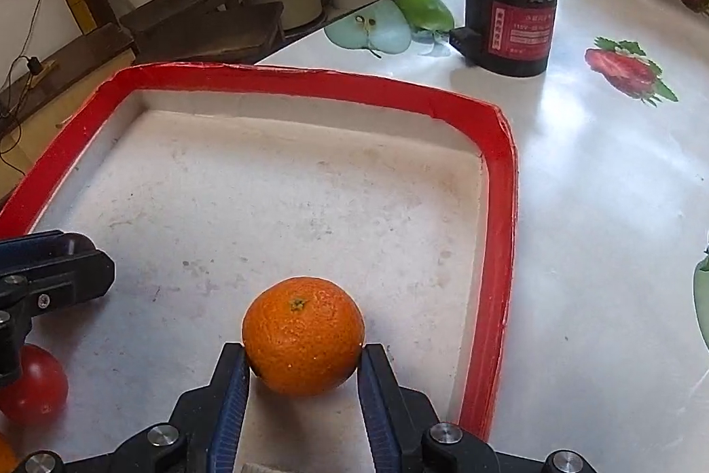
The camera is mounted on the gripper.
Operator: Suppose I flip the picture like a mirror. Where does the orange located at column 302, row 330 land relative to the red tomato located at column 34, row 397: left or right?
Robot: left
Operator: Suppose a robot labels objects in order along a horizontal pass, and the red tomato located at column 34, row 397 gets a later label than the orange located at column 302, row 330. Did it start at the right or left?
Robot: right
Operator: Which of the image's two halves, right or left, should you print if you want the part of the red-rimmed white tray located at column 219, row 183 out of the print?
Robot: right
